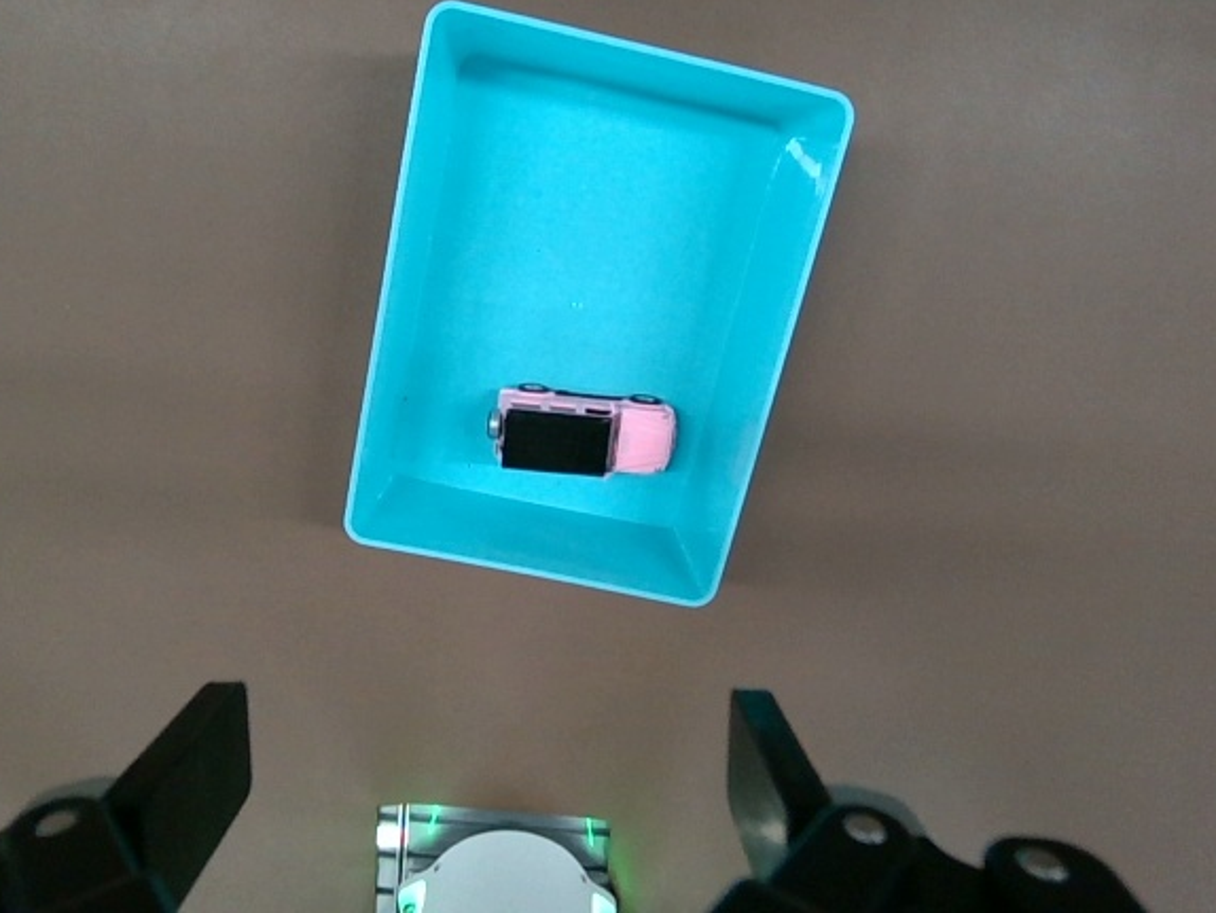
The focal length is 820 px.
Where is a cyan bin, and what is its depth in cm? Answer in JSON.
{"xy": [409, 301], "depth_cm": 53.4}
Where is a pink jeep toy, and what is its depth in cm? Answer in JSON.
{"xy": [587, 435], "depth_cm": 53.8}
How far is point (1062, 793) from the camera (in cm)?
67.9
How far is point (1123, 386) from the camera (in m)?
0.59
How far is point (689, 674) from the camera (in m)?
0.65
